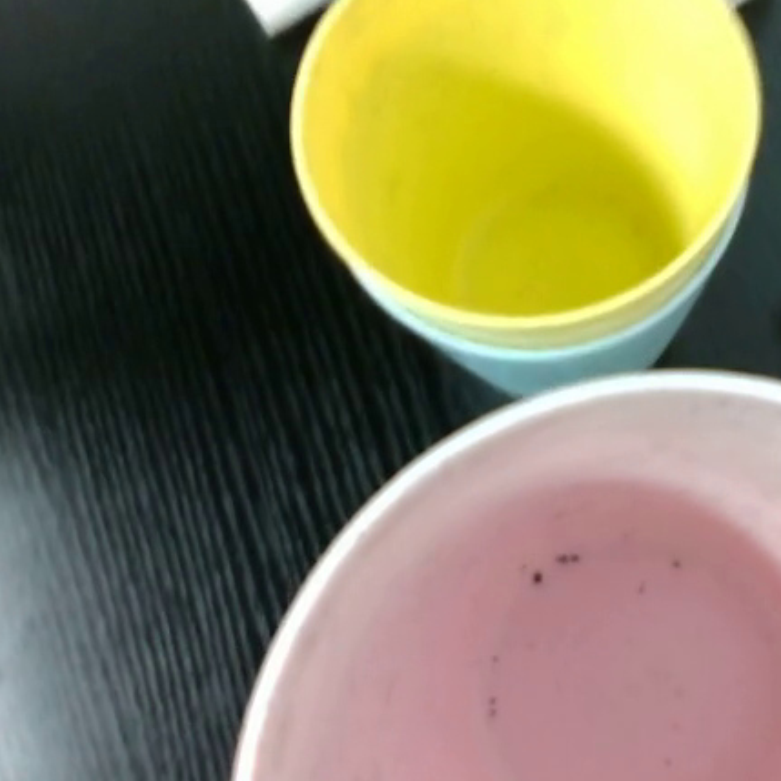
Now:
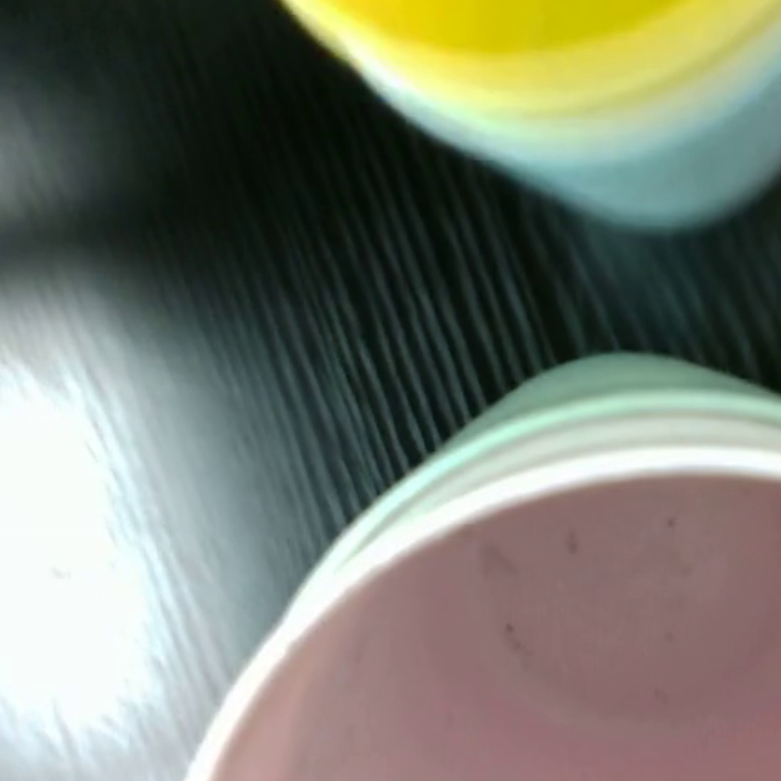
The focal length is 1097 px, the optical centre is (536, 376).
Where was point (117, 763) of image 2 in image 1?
out of view
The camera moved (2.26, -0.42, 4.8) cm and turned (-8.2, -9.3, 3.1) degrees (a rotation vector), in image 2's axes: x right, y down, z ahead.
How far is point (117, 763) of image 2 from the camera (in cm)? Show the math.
Match in image 1: out of view, so can't triangulate
Depth ≈ 23.9 cm
